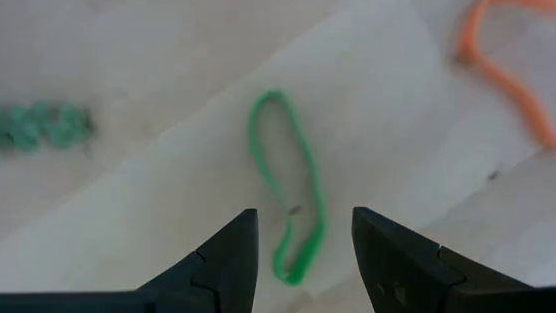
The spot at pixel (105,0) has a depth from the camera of 121 millimeters.
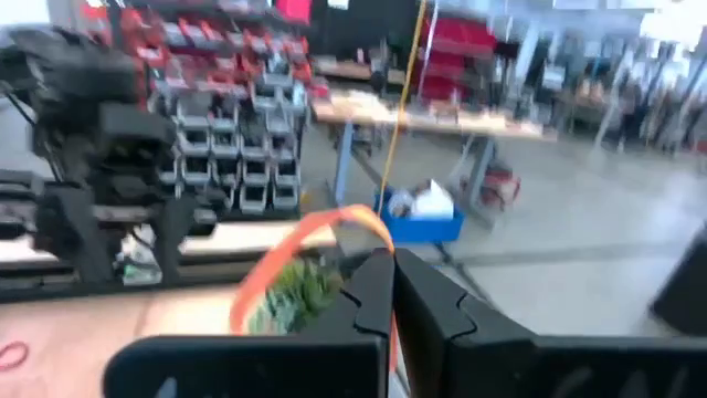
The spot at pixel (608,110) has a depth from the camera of 4917 millimeters.
